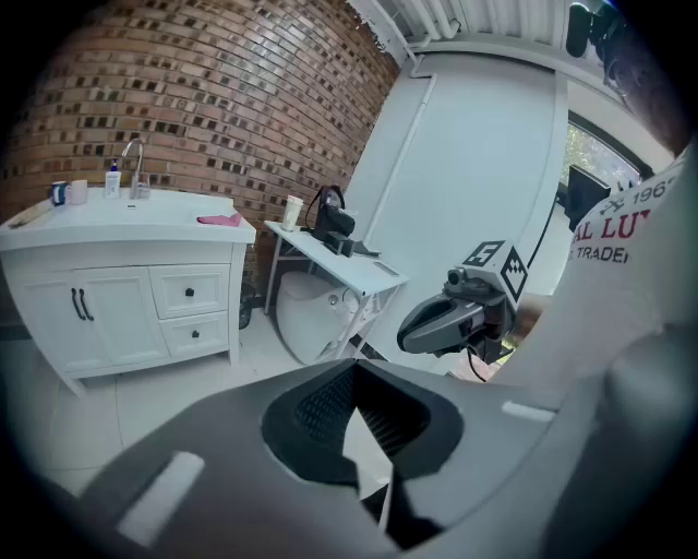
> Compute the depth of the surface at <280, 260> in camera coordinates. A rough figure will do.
113cm
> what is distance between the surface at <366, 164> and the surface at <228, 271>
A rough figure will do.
139cm
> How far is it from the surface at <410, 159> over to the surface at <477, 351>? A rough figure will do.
140cm
